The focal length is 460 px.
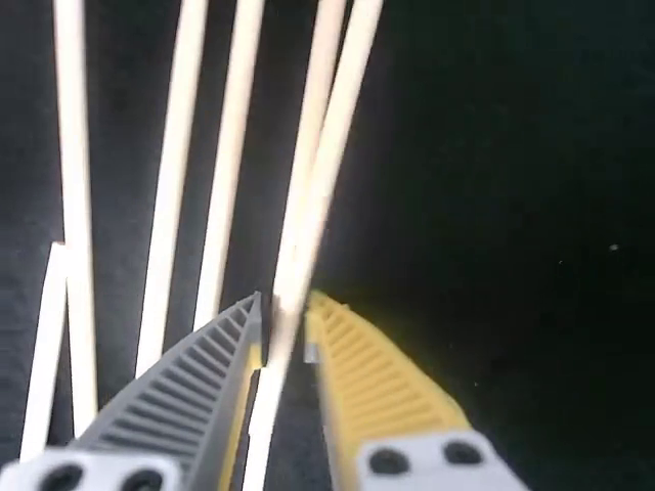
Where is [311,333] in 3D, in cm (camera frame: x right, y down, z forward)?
(-0.1, 2.4, 11.9)

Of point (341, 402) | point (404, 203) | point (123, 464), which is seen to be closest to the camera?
point (123, 464)

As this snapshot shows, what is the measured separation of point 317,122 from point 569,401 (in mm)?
110

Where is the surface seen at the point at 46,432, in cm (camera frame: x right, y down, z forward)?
(-9.1, 6.5, 15.8)

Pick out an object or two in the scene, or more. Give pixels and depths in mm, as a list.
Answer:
- single chopstick (318,184): 117 mm

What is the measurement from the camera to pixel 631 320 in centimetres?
13.2

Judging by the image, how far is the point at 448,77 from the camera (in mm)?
121

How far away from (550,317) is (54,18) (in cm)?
16.0

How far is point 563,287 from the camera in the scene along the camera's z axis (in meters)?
0.132

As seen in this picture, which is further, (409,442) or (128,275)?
(128,275)

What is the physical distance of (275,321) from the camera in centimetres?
13.1

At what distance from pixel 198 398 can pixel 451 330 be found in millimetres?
79

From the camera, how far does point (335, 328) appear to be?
0.115 meters

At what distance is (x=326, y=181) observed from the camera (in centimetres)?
11.7

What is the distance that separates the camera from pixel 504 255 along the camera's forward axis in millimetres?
131

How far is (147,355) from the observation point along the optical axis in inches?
5.72

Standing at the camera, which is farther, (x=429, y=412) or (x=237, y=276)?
(x=237, y=276)

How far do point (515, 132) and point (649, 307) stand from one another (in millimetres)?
63
